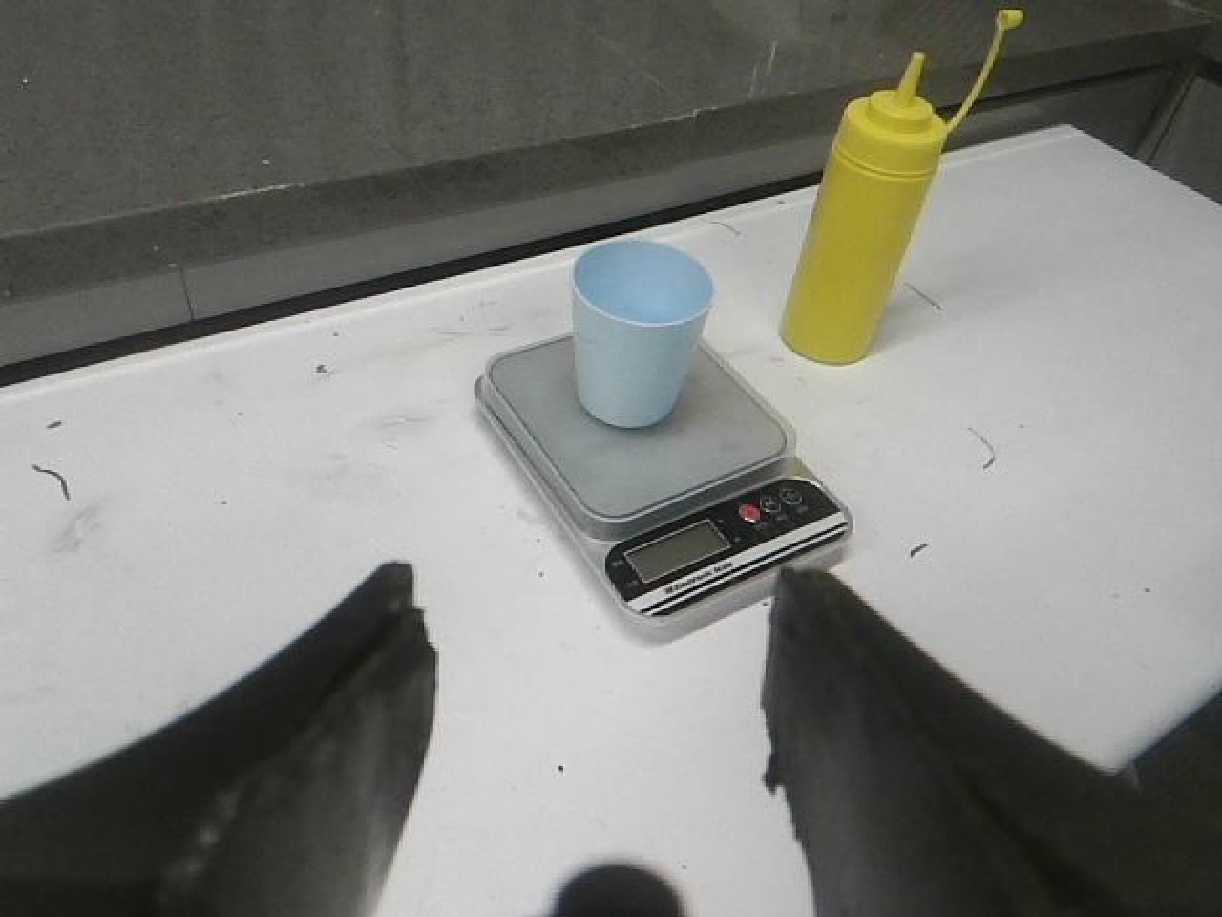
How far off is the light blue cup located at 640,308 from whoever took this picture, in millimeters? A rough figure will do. around 525 millimetres
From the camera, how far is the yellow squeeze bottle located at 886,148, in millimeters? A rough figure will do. around 537 millimetres
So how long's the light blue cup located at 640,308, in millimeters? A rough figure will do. around 100 millimetres
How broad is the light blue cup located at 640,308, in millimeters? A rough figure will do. around 65 millimetres
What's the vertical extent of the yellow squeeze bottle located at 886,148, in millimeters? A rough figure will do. around 175 millimetres
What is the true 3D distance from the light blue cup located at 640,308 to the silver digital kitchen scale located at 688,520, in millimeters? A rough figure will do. around 122 millimetres
